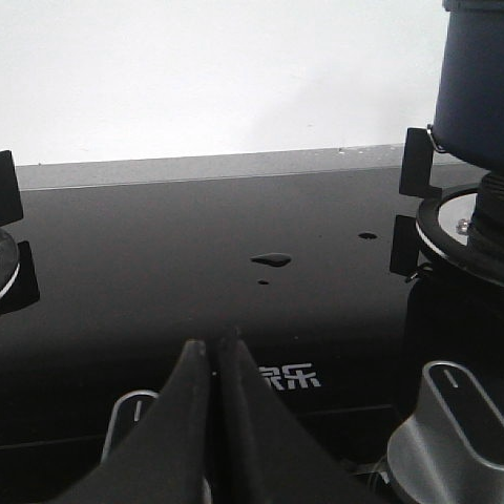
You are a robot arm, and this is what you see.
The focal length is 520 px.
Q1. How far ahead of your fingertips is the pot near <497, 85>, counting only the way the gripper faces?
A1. That'd be 17.5 centimeters.

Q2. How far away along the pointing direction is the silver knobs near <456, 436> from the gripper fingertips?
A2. 1.8 centimeters or so.

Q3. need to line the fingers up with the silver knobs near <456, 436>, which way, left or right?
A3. Should be right.

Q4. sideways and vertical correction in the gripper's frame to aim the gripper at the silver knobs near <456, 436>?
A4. Go 6.8 centimeters to the right and 3.3 centimeters down.

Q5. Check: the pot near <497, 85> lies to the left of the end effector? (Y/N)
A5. N

